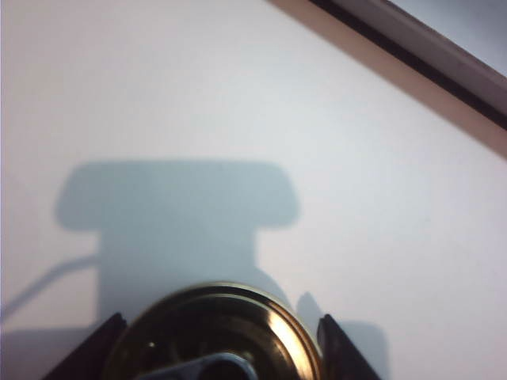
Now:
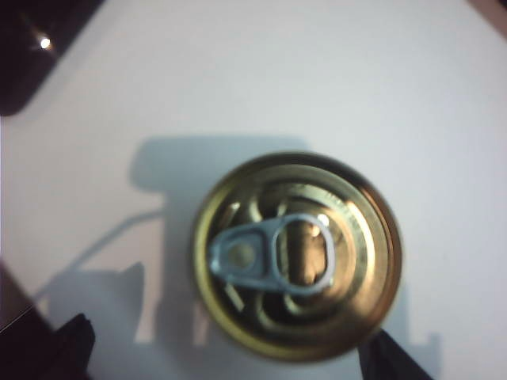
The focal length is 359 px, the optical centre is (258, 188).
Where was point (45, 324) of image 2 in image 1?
out of view
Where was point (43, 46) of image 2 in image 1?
out of view
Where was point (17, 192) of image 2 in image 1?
out of view
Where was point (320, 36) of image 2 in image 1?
out of view
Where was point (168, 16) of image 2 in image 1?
out of view
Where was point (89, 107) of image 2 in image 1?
out of view
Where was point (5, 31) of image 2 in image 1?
out of view
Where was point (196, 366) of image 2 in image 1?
out of view
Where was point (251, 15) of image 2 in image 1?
out of view
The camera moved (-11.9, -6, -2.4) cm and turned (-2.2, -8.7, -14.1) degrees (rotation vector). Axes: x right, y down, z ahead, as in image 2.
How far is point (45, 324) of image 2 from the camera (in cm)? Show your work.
Match in image 1: out of view, so can't triangulate
Depth ≈ 16.0 cm
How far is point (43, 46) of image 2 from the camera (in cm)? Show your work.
Match in image 1: out of view, so can't triangulate
Depth ≈ 16.9 cm
